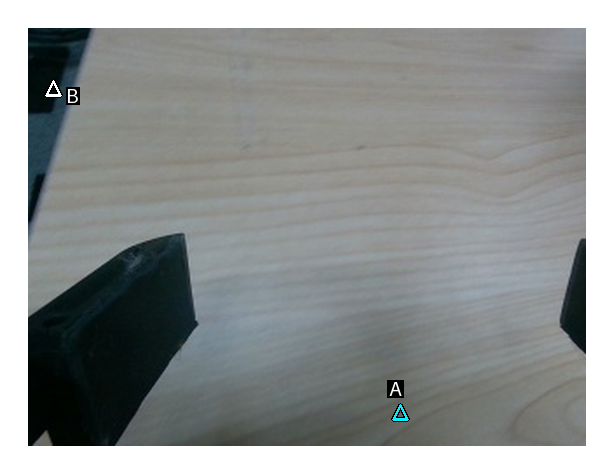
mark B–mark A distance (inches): 57
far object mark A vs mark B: mark B
